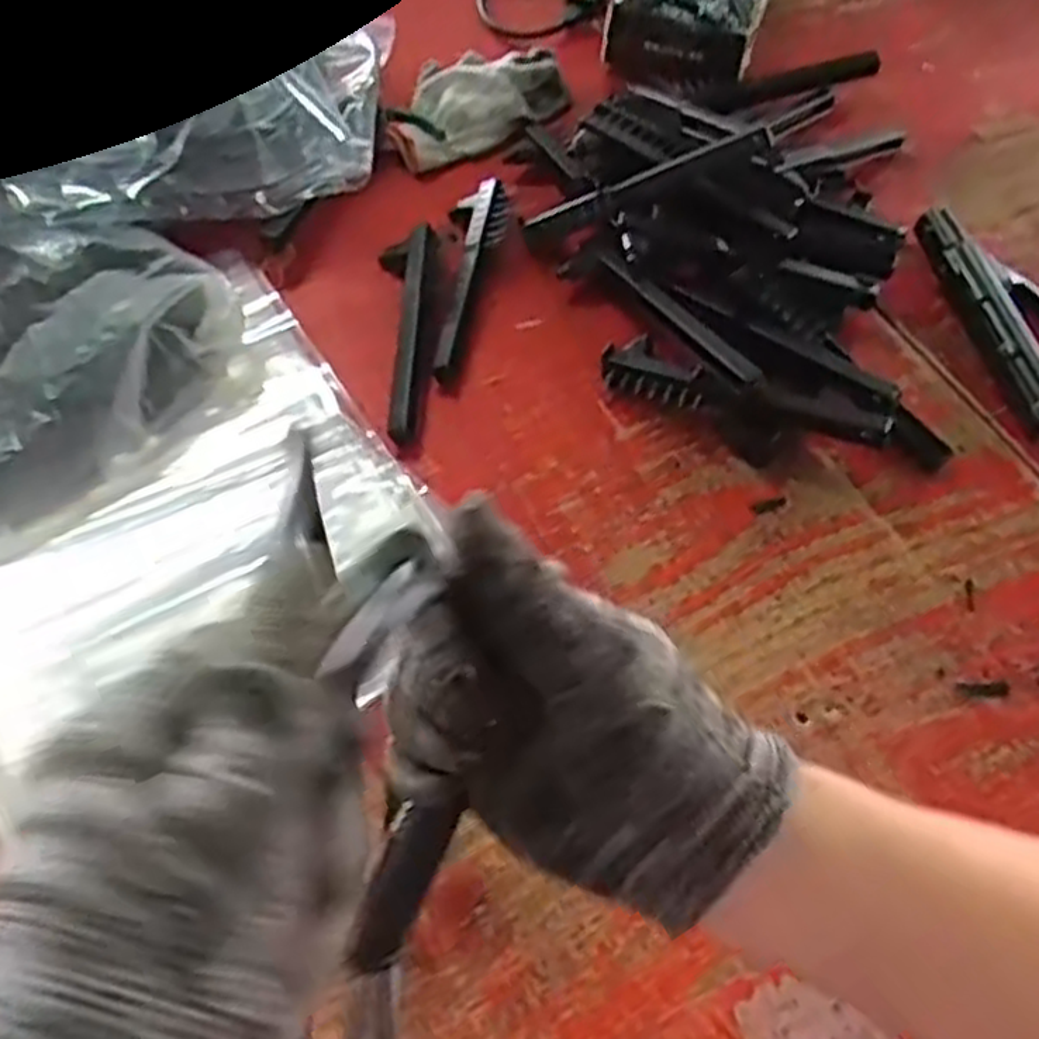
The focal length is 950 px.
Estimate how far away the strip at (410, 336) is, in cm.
62.6
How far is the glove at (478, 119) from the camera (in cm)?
77.8
